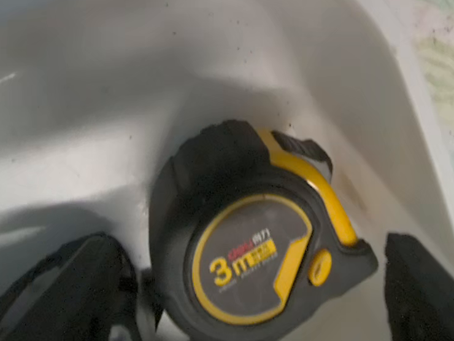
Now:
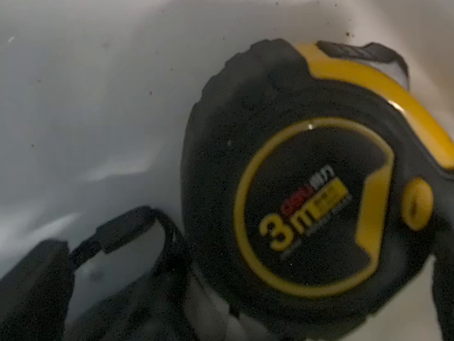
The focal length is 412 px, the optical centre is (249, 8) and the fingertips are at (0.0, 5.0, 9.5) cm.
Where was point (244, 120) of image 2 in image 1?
[218, 186]
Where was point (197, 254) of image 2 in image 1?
[160, 278]
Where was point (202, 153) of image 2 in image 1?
[181, 203]
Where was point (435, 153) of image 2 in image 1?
[339, 233]
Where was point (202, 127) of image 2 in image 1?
[185, 182]
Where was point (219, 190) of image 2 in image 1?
[188, 233]
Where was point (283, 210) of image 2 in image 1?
[229, 255]
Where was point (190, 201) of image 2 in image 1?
[160, 236]
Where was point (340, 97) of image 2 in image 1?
[286, 183]
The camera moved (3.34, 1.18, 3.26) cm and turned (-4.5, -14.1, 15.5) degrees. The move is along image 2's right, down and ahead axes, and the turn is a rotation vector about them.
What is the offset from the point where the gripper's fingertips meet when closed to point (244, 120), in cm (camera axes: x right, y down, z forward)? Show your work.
Same point in image 1: (218, 186)
Lens distortion: small
With the camera's turn undone = (218, 186) rotated by (4.5, 14.1, -15.5) degrees = (363, 141)
Parallax in x = 363 − 244 = 119 px
Pixels from centre = 363 − 249 = 114 px
Depth = (focal length × move right − pixels from centre × move ahead) ÷ parallax = (412 × 3.34 − 114 × 3.26) ÷ 119 = (1376.08 − 371.64) ÷ 119 = 1004.44 ÷ 119 = 8.4 cm
Right of the camera = (x − centre x) × depth ÷ focal length = (244 − 249) × 8.4 ÷ 412 = -0.1 cm
Down from the camera = (y − centre y) × depth ÷ focal length = (120 − 8) × 8.4 ÷ 412 = 2.3 cm
Offset = (right, down, depth) − fingertips = (-0.1, 2.3, 8.4) − (0.0, 5.0, 9.5) = (-0.1, -2.7, -1.1) cm
Between the fingers? no
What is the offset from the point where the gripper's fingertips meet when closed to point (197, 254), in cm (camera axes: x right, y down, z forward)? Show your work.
Same point in image 1: (160, 278)
Lens distortion: small
With the camera's turn undone = (160, 278) rotated by (4.5, 14.1, -15.5) degrees = (330, 234)
Parallax in x = 330 − 197 = 133 px
Pixels from centre = 330 − 249 = 81 px
Depth = (focal length × move right − pixels from centre × move ahead) ÷ parallax = (412 × 3.34 − 81 × 3.26) ÷ 133 = (1376.08 − 264.06) ÷ 133 = 1112.02 ÷ 133 = 8.4 cm
Right of the camera ≈ -1.0 cm
Down from the camera ≈ 4.7 cm
Offset = (right, down, depth) − fingertips = (-1.0, 4.7, 8.4) − (0.0, 5.0, 9.5) = (-1.0, -0.3, -1.1) cm
Between the fingers? yes
